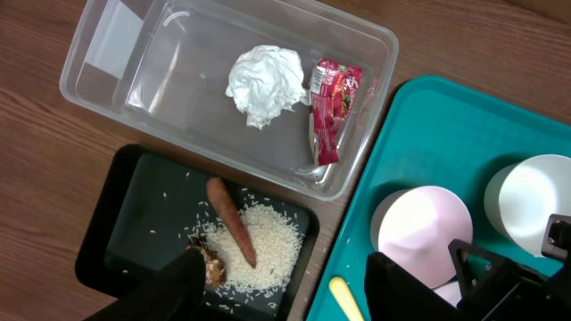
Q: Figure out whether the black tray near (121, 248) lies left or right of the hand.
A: I'm going with left.
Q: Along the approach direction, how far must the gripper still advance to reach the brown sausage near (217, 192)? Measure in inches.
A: It's 9 inches.
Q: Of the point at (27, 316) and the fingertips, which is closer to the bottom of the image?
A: The point at (27, 316) is nearer the bottom of the image than the fingertips.
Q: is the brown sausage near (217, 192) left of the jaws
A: Yep.
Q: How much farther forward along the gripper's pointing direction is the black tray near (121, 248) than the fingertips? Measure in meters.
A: It's 0.23 meters.
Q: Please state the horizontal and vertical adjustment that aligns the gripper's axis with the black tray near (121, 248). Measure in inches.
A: The alignment correction needed for the black tray near (121, 248) in the gripper frame is 9 inches left and 8 inches down.
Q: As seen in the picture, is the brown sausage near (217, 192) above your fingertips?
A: Yep.
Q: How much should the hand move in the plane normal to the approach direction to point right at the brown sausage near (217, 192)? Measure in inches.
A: The gripper should go 3 inches left and 5 inches down.
